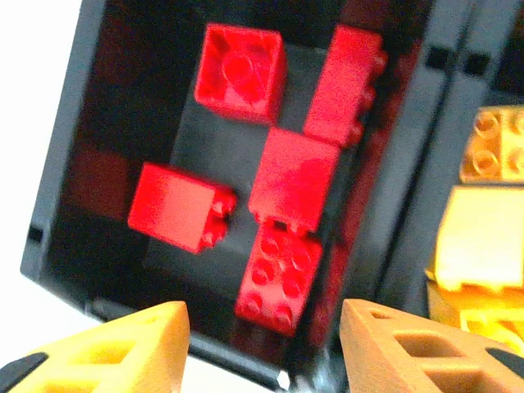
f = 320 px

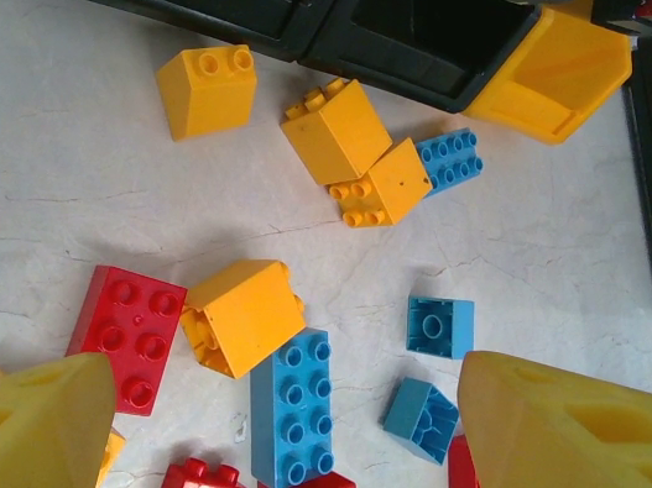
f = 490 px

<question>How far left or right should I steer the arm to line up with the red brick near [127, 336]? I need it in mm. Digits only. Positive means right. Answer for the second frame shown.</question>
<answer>-55</answer>
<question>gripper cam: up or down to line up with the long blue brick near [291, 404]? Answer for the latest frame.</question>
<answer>down</answer>
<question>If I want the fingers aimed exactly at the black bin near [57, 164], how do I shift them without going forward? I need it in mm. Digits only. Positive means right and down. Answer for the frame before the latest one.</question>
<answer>(-73, -33)</answer>
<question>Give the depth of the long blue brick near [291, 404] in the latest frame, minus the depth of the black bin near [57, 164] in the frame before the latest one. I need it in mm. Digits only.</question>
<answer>91</answer>
